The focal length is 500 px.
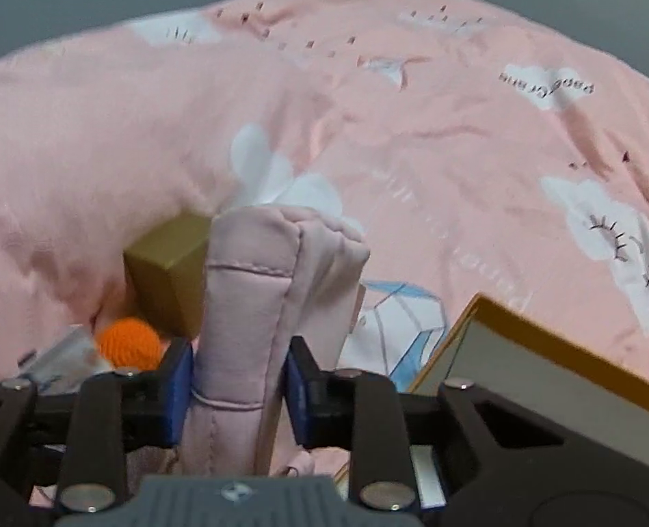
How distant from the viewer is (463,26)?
3.186 feet

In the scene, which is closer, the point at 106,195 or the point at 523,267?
the point at 106,195

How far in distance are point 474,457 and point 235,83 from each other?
400 millimetres

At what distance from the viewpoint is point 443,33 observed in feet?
2.823

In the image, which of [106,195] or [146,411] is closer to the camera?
[146,411]

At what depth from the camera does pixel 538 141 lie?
0.605m

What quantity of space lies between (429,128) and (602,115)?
0.327 meters

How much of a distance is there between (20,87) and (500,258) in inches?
15.45

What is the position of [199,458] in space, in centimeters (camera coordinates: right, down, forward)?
(-3.1, 5.2, 12.7)

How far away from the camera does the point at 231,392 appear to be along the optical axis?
0.421ft

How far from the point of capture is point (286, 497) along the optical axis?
5.6 centimetres

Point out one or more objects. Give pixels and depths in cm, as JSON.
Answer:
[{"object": "brown box", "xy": [590, 384], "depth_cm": 23.4}, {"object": "pink padded pouch", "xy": [248, 316], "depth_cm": 12.9}]

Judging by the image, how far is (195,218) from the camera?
0.332 meters

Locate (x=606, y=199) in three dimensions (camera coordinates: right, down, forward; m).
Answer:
(0.310, -0.062, 0.497)

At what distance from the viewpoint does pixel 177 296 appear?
29.9 centimetres

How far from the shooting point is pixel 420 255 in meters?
0.389

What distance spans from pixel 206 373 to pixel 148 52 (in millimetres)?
356

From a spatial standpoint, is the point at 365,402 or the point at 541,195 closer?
the point at 365,402
